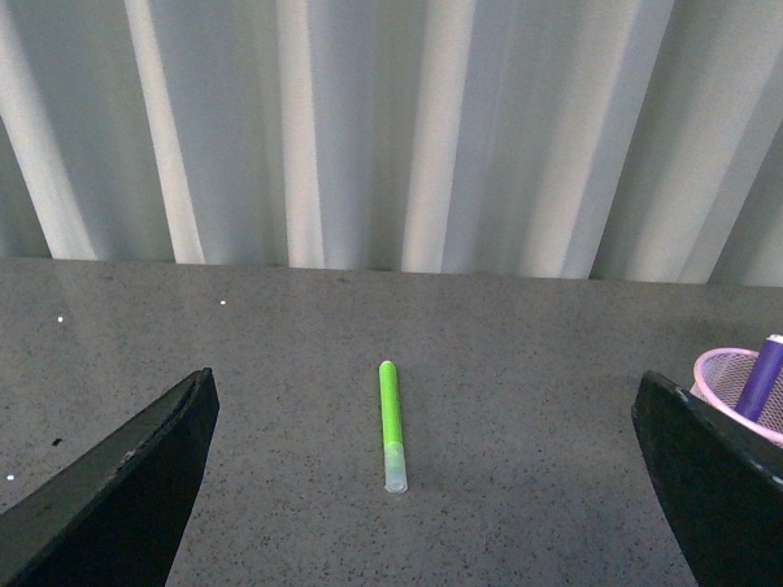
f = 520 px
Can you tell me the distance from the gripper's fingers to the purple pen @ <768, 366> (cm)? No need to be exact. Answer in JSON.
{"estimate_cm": 41}

